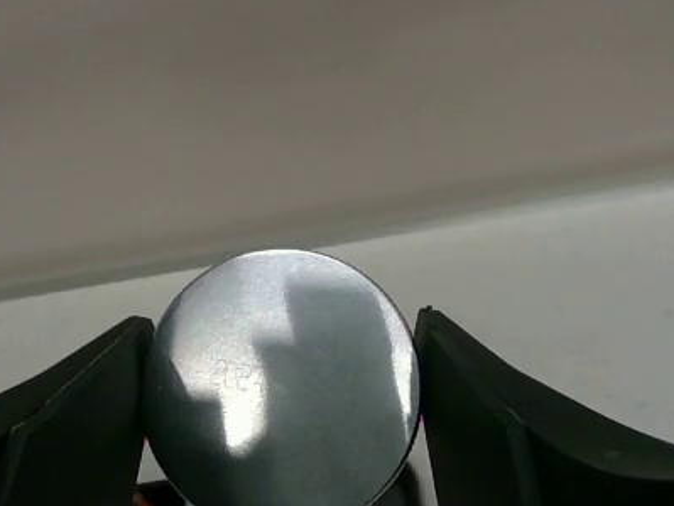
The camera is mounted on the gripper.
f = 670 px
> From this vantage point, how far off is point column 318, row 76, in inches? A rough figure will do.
The depth is 23 in.
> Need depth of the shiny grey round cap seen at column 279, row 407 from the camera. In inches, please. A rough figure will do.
Roughly 5 in from the viewpoint.
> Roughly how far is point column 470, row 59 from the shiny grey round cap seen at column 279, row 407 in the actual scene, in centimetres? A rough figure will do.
49 cm
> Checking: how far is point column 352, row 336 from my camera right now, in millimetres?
I'd estimate 135 mm.
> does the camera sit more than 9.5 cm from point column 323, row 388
Yes
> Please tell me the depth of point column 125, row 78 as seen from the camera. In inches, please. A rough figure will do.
It's about 23 in away.
